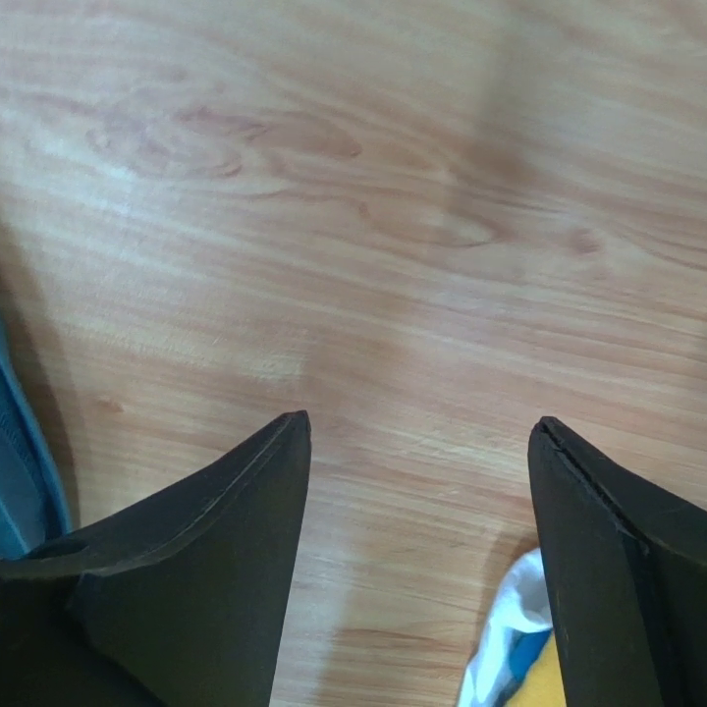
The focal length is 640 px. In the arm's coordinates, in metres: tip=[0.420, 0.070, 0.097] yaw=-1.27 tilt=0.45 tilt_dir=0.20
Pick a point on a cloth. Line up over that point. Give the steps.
Cloth: pixel (520, 605)
Where the gripper would land: (408, 303)
Gap right in the image ≈ 0.042 m
Gap up in the image ≈ -0.123 m
Image right, in the arm's axes = (cos(yaw), sin(yaw)) = (cos(-1.27), sin(-1.27)) = (0.296, -0.955)
Image up, in the arm's axes = (-sin(yaw), cos(yaw)) = (0.955, 0.296)
Move = gap right × image right + gap up × image up = 0.042 × (0.296, -0.955) + (-0.123) × (0.955, 0.296) = (-0.105, -0.077) m
Goal = tip + move = (0.420, 0.070) + (-0.105, -0.077) = (0.315, -0.007) m
Distance to move = √((-0.105)² + (-0.077)²) = 0.130 m
Lined up to begin with (within 0.02 m)? 0.130 ≥ 0.02, so no
